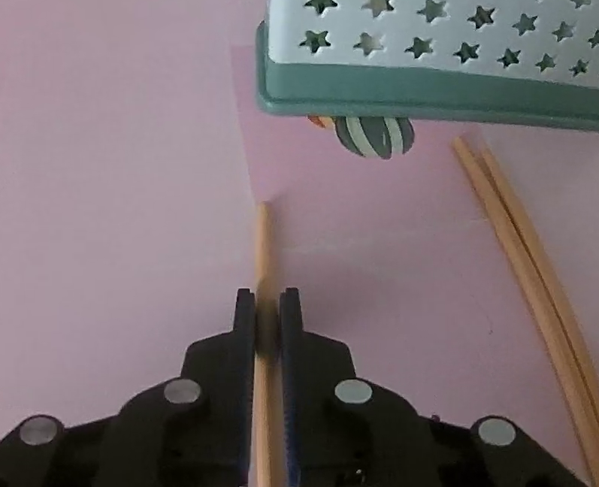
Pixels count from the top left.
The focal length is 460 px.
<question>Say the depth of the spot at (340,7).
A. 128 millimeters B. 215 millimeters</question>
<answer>A</answer>
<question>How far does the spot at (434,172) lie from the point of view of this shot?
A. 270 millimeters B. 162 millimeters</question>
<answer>B</answer>
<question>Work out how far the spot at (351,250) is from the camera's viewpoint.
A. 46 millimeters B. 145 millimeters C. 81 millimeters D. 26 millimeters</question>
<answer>B</answer>
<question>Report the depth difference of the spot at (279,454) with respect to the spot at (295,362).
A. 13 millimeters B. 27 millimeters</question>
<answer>B</answer>
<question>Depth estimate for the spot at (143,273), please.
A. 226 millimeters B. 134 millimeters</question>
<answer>B</answer>
